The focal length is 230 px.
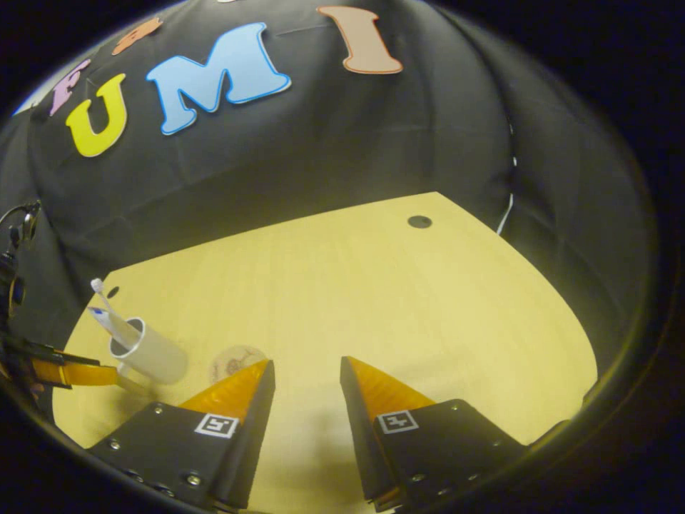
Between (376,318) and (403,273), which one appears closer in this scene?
(376,318)

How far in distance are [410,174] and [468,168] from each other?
179 millimetres

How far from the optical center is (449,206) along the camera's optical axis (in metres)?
0.480

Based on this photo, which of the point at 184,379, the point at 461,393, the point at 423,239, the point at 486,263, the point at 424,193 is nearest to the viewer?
the point at 461,393

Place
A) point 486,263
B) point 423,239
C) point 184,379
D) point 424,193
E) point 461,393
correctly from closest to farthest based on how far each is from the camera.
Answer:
point 461,393, point 184,379, point 486,263, point 423,239, point 424,193

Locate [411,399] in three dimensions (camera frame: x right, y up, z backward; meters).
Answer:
(0.037, -0.077, -0.088)

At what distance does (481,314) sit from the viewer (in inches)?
10.06

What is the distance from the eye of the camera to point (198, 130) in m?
0.376

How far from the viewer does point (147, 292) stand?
0.401 m

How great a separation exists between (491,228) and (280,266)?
663mm

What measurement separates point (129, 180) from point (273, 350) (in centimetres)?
65.4

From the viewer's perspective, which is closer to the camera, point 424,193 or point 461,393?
point 461,393

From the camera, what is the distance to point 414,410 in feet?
0.235

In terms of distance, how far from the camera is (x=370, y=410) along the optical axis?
0.082 meters

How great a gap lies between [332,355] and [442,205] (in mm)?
432

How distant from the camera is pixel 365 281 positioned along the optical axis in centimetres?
34.5

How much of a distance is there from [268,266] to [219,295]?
112 mm

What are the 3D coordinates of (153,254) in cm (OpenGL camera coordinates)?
(-60.9, 1.4, -56.0)

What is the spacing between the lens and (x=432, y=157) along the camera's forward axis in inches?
19.25

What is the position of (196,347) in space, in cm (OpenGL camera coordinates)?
(-21.9, -16.0, -27.4)

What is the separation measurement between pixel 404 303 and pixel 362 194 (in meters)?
0.342

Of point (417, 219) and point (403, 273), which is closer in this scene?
point (403, 273)

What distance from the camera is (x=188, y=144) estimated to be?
1.284 ft
